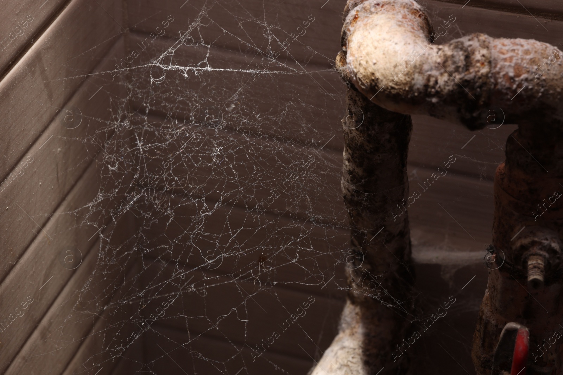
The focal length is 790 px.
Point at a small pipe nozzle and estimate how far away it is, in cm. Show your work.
Location: (535, 271)
Edges: (535, 288), (536, 255)
Size in the image = √((536 − 535)² + (288 − 255)²) = 33 px
Physical size ≈ 1.6 cm
Distance from the camera = focal length × physical size ÷ size in the image = 790 × 1.6 ÷ 33 = 38.3 cm
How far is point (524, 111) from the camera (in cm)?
36.7
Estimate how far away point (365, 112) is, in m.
0.439
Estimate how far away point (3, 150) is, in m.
0.470
